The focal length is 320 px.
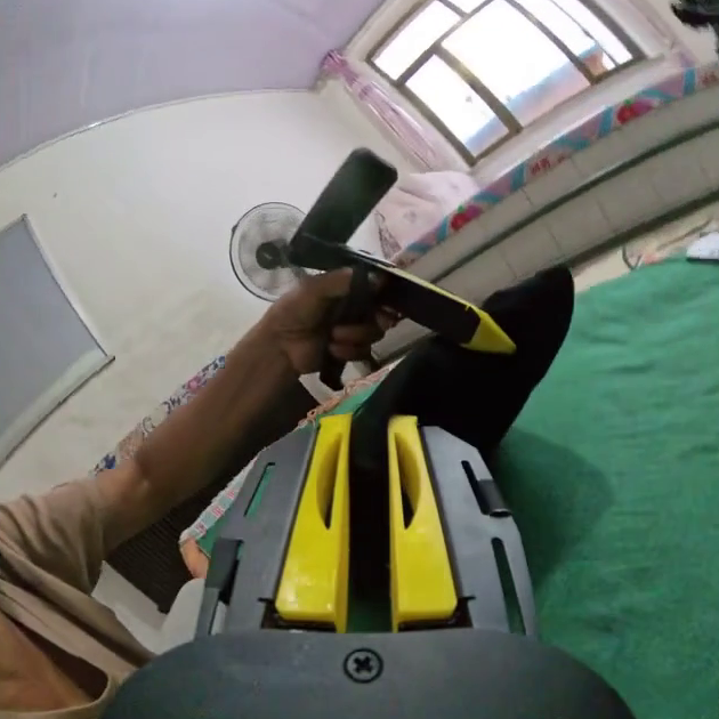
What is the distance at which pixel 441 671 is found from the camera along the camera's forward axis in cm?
3.3

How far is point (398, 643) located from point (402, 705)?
0.036ft

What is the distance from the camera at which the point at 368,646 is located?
3.8 centimetres

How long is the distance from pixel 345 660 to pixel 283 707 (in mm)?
13

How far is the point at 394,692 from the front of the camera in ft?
0.10

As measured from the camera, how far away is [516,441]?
0.32 metres

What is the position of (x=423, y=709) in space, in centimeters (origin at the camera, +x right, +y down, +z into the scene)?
(0.9, 5.1, 2.8)

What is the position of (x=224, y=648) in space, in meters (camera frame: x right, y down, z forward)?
(-0.025, 0.048, 0.037)

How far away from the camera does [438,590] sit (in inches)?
2.12

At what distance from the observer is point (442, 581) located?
5.6 centimetres

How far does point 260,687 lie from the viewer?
1.23 inches

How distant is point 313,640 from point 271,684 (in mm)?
11

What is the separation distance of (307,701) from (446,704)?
0.02m

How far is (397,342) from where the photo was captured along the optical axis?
1886 millimetres

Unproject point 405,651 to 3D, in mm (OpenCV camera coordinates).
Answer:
(7, 47, 37)

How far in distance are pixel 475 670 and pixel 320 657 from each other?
26 mm

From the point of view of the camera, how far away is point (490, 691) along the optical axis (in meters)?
0.03
